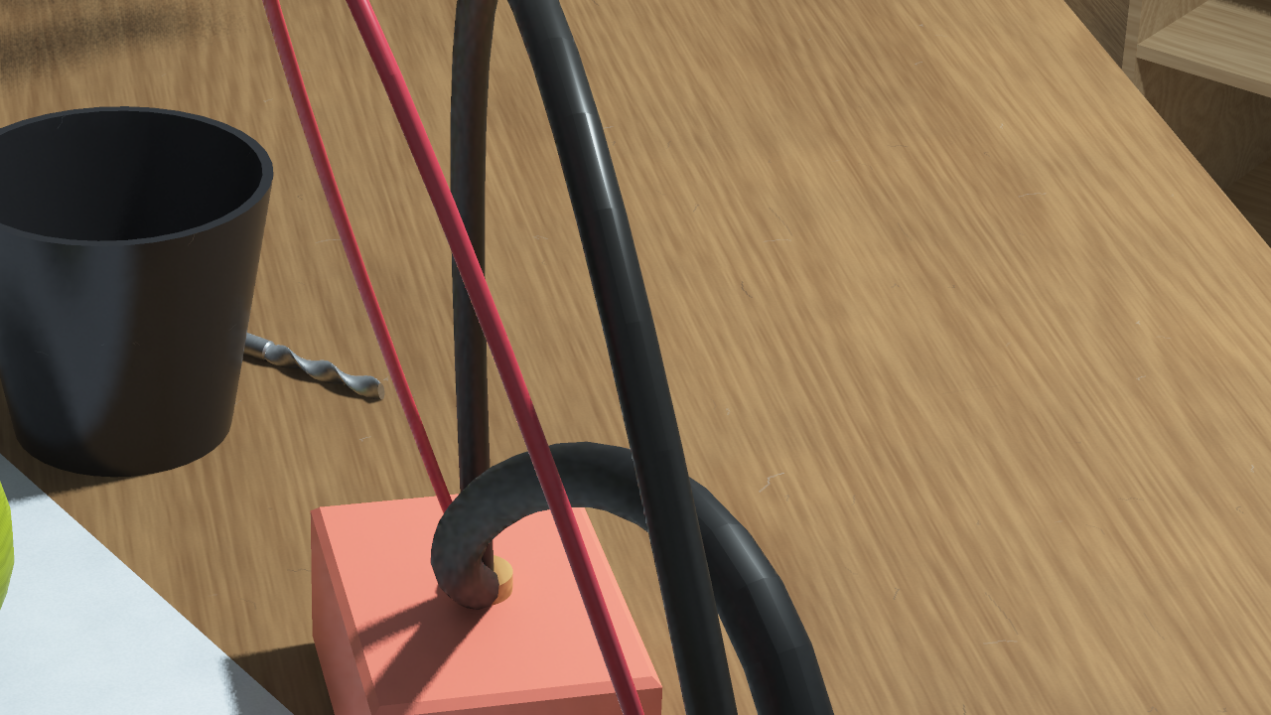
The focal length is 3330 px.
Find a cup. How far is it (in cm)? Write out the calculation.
Position in the image: (131, 311)
Opposite edges: (137, 107), (137, 475)
Size in pixels = 475 - 107 = 368 px
True size ≈ 10.6 cm
Depth = focal length * true size / size in pixels = 3330 * 10.6 / 368 = 95.9 cm
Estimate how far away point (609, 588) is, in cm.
79.7
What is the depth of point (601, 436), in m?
0.943
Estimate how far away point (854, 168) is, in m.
1.103
